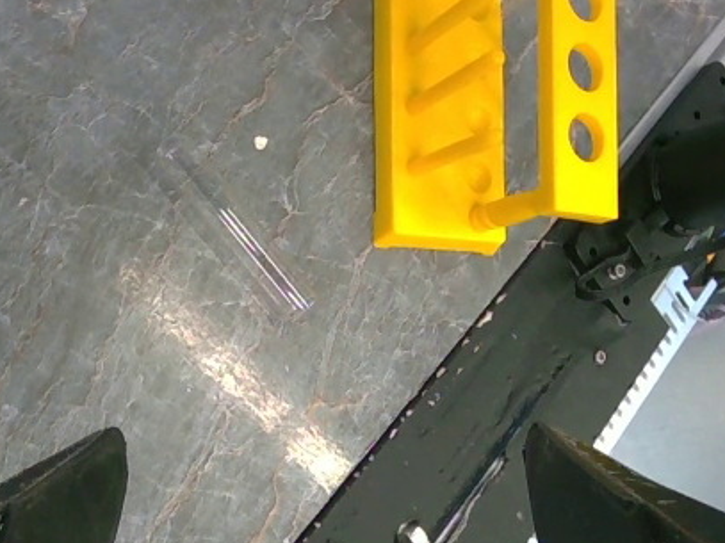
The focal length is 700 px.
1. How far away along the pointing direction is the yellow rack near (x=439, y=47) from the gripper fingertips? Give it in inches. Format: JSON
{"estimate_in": 11}
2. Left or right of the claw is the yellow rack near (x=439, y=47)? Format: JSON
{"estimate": "right"}
